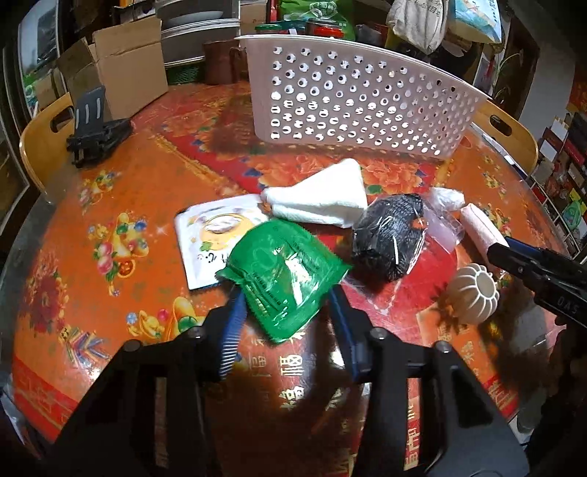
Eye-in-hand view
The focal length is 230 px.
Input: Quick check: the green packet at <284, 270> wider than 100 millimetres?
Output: no
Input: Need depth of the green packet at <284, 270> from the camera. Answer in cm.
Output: 12.1 centimetres
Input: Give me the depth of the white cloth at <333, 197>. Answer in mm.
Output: 156 millimetres
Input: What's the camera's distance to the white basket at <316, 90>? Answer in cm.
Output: 17.4 centimetres
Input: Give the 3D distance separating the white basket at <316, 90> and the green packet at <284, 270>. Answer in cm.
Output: 16.0 centimetres
